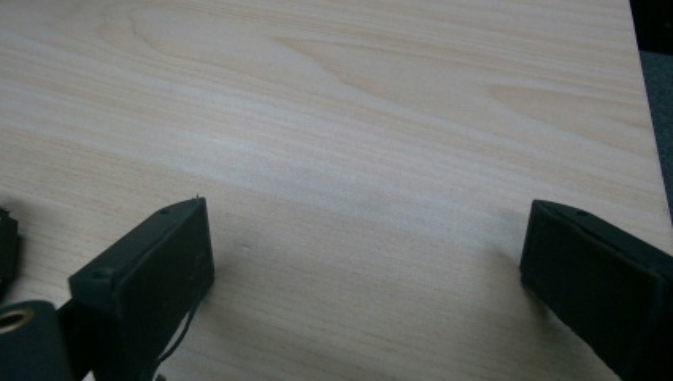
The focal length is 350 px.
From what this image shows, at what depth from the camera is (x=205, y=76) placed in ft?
0.45

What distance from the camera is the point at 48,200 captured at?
111mm

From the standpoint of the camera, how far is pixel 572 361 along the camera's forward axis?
0.09 metres

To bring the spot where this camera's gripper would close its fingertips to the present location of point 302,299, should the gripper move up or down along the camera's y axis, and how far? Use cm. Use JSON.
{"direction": "down", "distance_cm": 2.4}

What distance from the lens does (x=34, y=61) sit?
140 mm

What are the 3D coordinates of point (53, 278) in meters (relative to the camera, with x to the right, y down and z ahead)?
(-0.082, 0.026, 0.099)

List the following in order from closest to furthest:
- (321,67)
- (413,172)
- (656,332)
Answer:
(656,332) < (413,172) < (321,67)

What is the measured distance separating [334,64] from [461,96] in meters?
0.05

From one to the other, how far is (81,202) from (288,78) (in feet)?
0.27

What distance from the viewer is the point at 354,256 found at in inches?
4.02

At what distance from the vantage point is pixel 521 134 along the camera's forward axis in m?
0.12

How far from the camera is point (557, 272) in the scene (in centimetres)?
7.6

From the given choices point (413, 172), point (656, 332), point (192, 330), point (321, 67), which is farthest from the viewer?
point (321, 67)

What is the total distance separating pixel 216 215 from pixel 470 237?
3.10 inches

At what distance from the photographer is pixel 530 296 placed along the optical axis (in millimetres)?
97

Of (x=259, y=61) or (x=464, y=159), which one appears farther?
(x=259, y=61)

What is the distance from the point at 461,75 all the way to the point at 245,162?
0.297 ft

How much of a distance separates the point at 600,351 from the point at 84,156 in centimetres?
15.4

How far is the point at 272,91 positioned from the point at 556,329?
0.12 m

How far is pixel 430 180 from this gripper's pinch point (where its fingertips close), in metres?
0.03

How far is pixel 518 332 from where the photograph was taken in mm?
92

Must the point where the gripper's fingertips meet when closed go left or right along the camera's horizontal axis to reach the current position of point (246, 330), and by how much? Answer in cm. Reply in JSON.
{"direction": "left", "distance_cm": 3.3}

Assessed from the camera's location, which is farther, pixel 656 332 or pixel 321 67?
pixel 321 67

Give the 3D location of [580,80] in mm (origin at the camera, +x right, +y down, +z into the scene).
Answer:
(97, -44, 136)

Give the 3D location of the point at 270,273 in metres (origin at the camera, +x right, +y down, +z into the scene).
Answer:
(-0.019, 0.024, 0.100)

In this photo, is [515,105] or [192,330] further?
[515,105]

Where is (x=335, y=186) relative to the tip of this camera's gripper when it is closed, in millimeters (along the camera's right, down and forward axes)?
(-9, -8, 1)
